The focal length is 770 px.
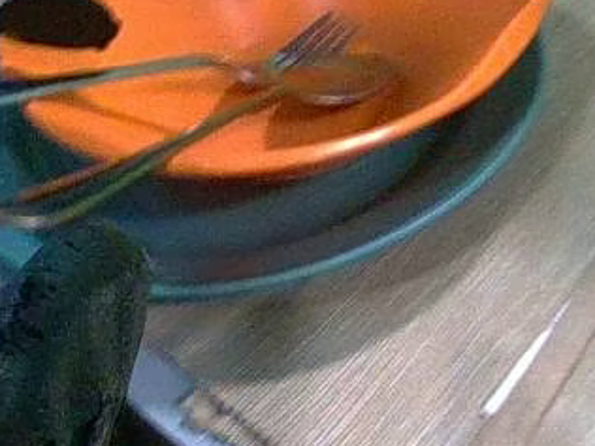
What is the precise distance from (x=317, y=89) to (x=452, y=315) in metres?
0.104

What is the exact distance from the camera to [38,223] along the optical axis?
0.224 meters

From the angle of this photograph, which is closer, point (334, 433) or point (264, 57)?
point (334, 433)

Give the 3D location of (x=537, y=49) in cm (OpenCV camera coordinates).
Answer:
(8.4, -6.0, 25.8)

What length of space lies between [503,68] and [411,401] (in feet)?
0.327

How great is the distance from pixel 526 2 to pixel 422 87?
5.0 centimetres

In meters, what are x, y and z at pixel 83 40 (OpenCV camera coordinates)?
(-0.072, -0.062, 0.259)

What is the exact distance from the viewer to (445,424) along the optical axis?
0.702 feet

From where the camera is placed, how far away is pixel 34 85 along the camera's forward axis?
0.811 ft

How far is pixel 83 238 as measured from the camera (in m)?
0.092

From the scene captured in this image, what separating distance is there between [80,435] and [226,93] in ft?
0.788

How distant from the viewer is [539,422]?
21.0cm

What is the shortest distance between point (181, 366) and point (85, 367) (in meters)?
0.160

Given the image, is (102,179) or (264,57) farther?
(264,57)

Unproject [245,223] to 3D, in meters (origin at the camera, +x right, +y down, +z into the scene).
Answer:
(-0.017, 0.000, 0.255)

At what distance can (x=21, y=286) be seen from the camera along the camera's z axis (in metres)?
0.079

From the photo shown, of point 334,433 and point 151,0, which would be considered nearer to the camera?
point 334,433

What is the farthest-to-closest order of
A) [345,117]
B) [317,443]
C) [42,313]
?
1. [345,117]
2. [317,443]
3. [42,313]

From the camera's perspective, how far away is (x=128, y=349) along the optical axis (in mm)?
95

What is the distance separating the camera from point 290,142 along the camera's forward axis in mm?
281

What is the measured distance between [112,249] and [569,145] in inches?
8.92

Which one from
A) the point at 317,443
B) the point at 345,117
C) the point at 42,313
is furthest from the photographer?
the point at 345,117

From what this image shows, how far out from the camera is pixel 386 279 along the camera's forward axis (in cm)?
24.8
